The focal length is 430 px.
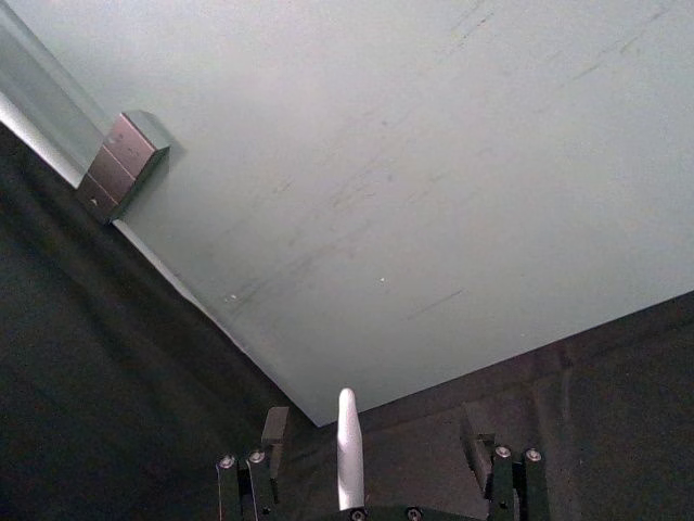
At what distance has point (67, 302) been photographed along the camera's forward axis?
2.850 feet

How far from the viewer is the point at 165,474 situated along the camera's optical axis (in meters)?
0.897

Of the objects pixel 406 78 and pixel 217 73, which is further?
pixel 217 73

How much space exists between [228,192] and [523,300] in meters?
0.564

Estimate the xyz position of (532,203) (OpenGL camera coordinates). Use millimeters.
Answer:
(277, 86, -631)

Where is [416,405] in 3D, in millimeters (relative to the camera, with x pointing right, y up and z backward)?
(74, -151, -447)

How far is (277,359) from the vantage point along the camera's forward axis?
99.0 centimetres

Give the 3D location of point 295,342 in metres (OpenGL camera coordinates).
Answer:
(-0.112, -0.179, -0.941)

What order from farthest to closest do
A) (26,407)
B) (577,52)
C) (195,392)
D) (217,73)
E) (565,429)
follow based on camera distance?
(195,392)
(26,407)
(217,73)
(577,52)
(565,429)

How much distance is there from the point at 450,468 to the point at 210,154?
0.659 meters

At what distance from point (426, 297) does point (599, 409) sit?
47.8 centimetres

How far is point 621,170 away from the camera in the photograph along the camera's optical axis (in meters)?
0.572

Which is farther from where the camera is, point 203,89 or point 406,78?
point 203,89

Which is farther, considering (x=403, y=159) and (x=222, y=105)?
(x=222, y=105)

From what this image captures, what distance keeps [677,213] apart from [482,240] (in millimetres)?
259

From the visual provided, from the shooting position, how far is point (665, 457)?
24.6 centimetres

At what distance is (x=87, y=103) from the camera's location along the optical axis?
0.823 m

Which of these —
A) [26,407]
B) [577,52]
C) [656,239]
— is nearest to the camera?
[577,52]

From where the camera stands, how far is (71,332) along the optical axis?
85.8 centimetres

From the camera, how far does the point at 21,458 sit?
763 millimetres

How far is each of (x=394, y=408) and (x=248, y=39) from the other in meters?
0.577

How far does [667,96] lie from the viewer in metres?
0.518

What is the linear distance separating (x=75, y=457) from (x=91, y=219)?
477 mm
